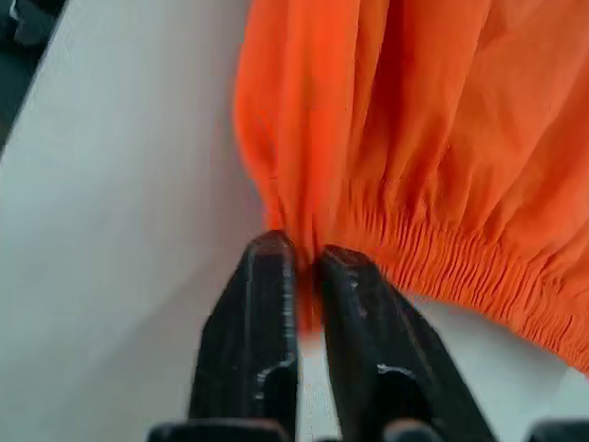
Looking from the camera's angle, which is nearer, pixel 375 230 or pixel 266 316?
pixel 266 316

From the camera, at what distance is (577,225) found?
153 millimetres

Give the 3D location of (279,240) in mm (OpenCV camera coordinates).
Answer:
(-3, 4, 86)

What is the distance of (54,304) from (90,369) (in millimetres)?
21

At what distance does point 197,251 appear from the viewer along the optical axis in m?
0.129

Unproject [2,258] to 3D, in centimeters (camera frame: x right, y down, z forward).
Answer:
(-7.7, 1.0, 10.6)

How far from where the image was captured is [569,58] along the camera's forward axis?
0.487ft

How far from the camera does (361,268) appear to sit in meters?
0.078

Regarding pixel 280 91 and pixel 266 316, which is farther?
pixel 280 91

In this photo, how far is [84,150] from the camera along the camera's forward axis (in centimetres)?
11.6

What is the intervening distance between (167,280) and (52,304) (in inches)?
1.26

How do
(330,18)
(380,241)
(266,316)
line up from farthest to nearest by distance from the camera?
1. (380,241)
2. (330,18)
3. (266,316)

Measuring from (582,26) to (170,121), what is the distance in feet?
0.467

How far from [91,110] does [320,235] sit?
0.250ft

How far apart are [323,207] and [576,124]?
0.114 metres

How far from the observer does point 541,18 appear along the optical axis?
0.468ft

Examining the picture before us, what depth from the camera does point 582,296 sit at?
0.165 meters

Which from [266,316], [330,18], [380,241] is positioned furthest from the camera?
[380,241]

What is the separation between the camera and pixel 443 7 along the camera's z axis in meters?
0.112

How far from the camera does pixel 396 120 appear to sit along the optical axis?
118 millimetres

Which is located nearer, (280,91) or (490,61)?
(280,91)

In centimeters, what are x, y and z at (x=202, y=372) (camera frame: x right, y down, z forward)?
(-1.3, 2.2, 5.9)

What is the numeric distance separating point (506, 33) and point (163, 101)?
4.28 inches
